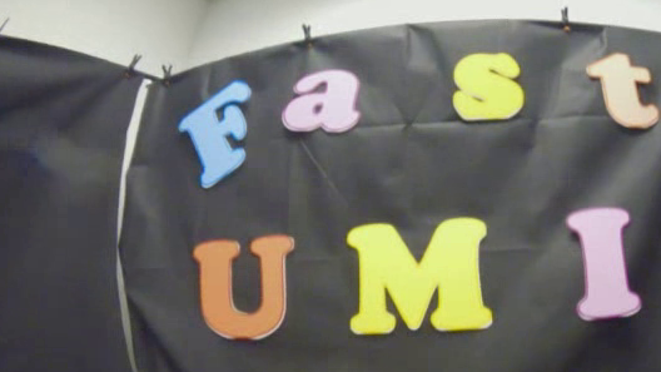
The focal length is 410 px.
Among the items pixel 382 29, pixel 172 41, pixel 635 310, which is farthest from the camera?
pixel 172 41

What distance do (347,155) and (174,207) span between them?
1.718ft

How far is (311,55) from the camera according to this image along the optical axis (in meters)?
1.252

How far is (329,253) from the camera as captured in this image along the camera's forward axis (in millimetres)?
1036

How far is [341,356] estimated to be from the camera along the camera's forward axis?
93.4 centimetres

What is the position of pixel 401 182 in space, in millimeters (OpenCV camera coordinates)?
(182, -11, 1044)

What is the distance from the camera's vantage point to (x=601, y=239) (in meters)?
0.834

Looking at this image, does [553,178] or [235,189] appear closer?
[553,178]

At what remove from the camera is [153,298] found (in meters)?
1.047

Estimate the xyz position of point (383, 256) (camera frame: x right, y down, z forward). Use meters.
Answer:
(0.134, 0.200, 0.999)

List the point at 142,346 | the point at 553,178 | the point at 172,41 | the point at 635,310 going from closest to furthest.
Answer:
the point at 635,310
the point at 553,178
the point at 142,346
the point at 172,41

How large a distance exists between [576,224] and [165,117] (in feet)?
4.113

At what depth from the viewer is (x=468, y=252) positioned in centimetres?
94.4

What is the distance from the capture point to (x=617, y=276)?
2.569ft

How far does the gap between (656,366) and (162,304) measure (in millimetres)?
1353

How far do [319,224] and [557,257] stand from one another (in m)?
0.616

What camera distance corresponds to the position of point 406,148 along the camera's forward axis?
1072mm

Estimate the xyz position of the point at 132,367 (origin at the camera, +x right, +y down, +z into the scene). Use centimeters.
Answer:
(-63.4, 52.4, 97.9)

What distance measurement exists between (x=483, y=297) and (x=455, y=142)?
471mm

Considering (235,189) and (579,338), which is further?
(235,189)

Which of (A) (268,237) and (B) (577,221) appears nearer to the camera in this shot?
(B) (577,221)

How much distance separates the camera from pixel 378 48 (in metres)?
1.200

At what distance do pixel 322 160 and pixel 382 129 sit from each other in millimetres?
187
